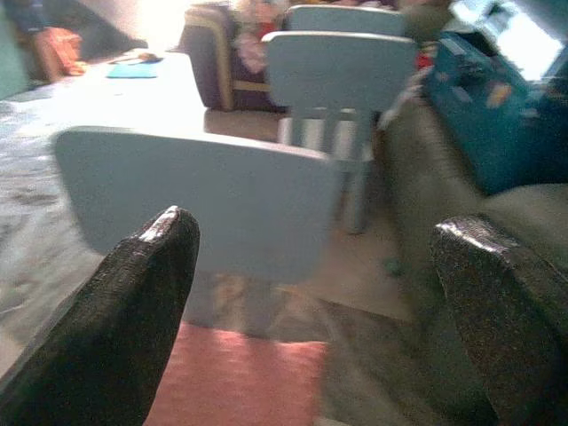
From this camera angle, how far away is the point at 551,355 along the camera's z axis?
0.06 meters

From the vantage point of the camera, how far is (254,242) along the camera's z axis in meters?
0.48

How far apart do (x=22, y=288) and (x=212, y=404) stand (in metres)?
0.90

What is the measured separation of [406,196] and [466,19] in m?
0.47

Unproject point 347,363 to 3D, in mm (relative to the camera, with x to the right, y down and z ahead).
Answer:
(155, 400, 895)

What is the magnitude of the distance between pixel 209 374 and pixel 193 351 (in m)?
0.04

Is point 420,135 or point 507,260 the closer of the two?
point 507,260

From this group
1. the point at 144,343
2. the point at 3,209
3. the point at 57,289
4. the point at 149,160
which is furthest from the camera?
the point at 3,209

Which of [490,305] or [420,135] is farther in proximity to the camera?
[420,135]

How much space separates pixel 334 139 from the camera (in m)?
1.06

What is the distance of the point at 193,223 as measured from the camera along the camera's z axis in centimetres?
10.0

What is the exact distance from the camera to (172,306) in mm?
82

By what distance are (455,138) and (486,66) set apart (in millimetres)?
170

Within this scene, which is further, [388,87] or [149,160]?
[388,87]

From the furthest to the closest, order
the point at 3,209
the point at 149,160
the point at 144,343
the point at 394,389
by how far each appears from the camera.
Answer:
the point at 3,209 → the point at 394,389 → the point at 149,160 → the point at 144,343

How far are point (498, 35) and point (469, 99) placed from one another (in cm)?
13.1

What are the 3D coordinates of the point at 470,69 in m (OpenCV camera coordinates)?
(0.416, -0.301, 0.807)

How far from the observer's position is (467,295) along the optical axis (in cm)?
8.3

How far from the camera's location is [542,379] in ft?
0.20

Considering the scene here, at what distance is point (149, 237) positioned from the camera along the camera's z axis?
0.255 ft

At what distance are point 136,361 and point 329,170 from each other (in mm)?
374

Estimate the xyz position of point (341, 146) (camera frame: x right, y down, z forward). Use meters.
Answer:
(0.169, -0.173, 1.093)

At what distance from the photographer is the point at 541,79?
556 millimetres
